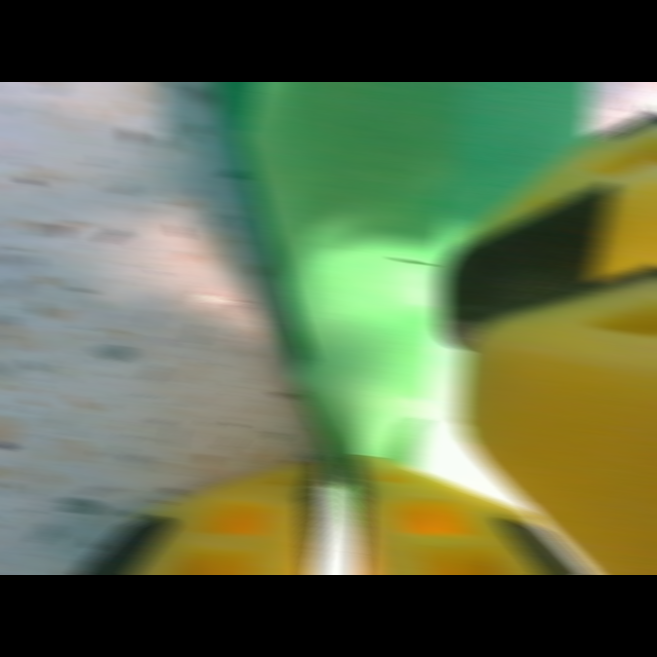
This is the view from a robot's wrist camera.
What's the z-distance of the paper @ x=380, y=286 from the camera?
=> 8.5cm
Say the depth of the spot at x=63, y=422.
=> 6.0cm
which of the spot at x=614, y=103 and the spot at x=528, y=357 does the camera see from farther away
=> the spot at x=614, y=103
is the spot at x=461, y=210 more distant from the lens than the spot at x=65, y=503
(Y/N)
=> Y
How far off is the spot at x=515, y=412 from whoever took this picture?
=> 3.5cm
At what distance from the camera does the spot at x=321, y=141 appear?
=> 7.0cm
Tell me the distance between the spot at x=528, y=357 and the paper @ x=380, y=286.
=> 5.4cm
